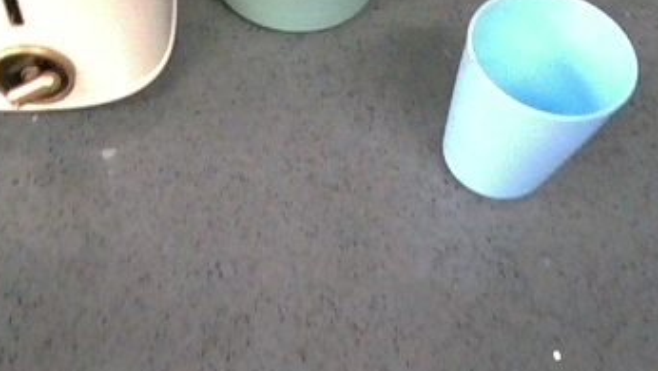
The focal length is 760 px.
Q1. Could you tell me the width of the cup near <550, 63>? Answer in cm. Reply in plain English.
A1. A grasp on the cup near <550, 63> requires a jaw opening of about 9.8 centimetres.

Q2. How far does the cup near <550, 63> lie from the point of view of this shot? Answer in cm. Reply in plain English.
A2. From the lens, the cup near <550, 63> is about 37.2 centimetres away.

